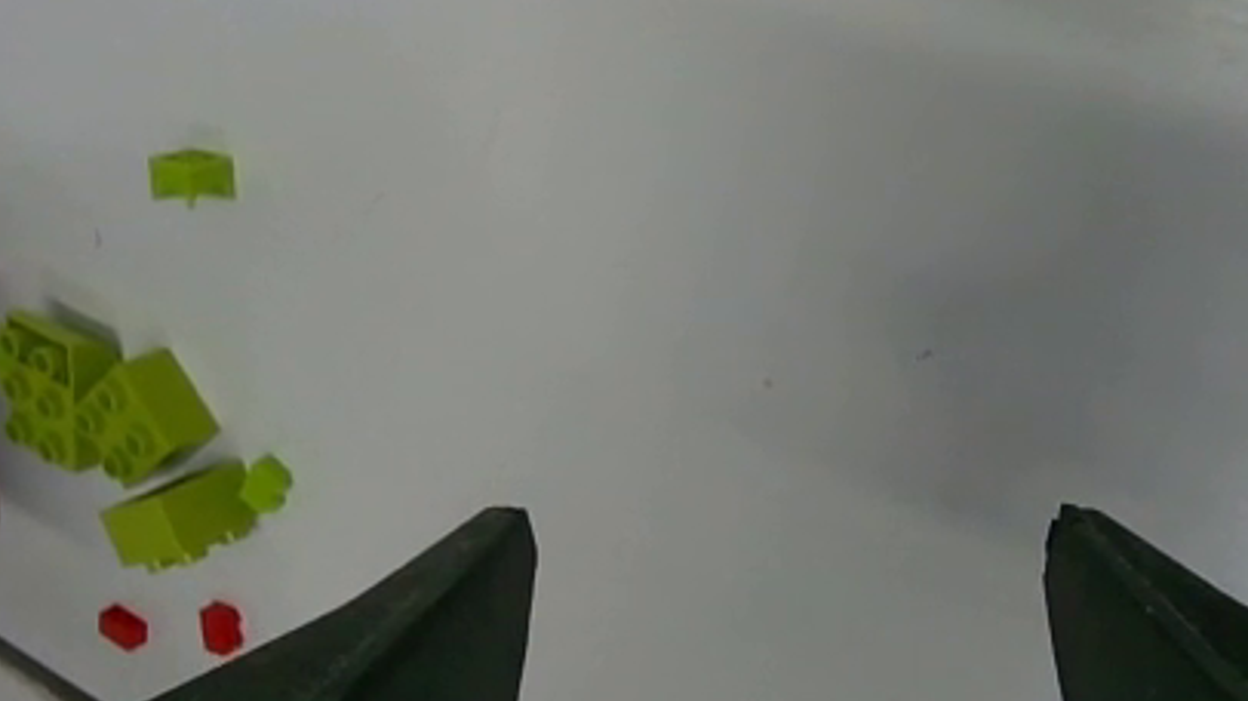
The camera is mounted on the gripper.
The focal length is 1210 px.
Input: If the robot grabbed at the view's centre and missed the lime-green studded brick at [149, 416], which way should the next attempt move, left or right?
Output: left
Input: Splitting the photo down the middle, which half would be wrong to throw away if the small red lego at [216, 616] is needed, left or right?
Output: left
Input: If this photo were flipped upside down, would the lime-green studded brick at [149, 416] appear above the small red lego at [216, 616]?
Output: no
